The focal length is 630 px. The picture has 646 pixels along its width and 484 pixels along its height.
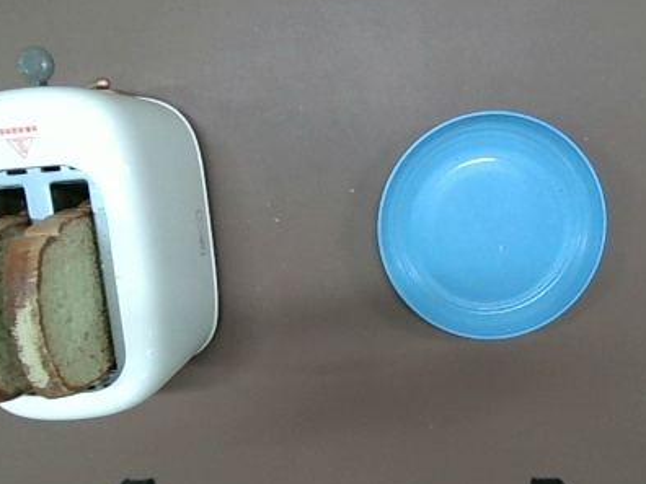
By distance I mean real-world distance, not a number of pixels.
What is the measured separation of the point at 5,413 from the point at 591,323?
1.829 ft

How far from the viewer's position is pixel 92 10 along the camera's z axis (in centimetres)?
56.6

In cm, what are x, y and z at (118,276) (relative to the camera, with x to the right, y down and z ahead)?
(-13.3, 2.3, 42.7)

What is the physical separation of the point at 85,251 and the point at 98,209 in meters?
0.028

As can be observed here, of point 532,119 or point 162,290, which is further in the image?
point 532,119

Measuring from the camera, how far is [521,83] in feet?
1.777

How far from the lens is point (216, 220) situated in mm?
581

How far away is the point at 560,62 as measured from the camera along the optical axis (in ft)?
1.759

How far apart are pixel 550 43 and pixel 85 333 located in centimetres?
43.4

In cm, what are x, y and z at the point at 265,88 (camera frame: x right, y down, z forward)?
(-4.9, -13.4, 56.2)

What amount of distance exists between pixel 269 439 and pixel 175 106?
318 mm

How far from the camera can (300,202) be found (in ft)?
1.878

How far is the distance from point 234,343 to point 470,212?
248mm

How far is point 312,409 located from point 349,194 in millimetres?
206

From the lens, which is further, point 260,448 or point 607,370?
point 260,448

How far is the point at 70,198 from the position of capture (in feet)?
1.451

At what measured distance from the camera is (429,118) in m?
0.553

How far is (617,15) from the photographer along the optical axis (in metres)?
0.526

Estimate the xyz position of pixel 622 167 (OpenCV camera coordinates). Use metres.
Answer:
(0.267, -0.067, 0.542)

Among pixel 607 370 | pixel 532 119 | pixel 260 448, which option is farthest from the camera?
pixel 260 448

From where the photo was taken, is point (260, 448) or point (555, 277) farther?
point (260, 448)

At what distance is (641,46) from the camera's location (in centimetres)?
52.7

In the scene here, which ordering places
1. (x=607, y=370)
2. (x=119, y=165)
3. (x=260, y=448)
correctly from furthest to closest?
1. (x=260, y=448)
2. (x=607, y=370)
3. (x=119, y=165)
